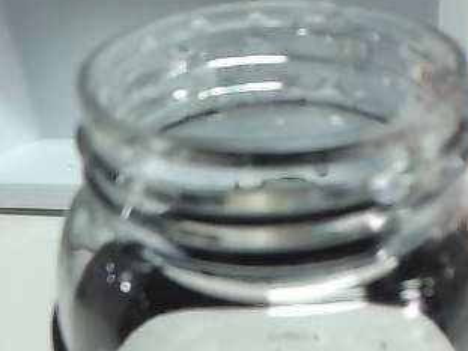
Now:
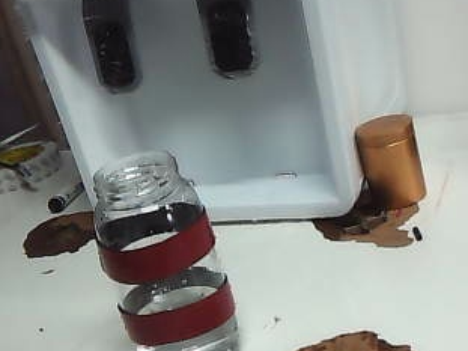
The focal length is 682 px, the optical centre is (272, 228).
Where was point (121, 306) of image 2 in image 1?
out of view
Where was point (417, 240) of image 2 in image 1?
out of view
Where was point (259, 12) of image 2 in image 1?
out of view
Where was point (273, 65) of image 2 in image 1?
out of view
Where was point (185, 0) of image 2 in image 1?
out of view
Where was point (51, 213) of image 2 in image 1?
out of view
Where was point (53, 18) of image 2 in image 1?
out of view
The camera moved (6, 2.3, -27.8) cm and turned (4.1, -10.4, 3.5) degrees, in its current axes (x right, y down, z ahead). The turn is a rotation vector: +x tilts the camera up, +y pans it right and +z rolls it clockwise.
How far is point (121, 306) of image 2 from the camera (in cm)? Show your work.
Same point in image 1: out of view, so can't triangulate
Depth ≈ 38.0 cm
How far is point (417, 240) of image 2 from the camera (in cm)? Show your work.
Same point in image 1: out of view, so can't triangulate
Depth ≈ 49.5 cm
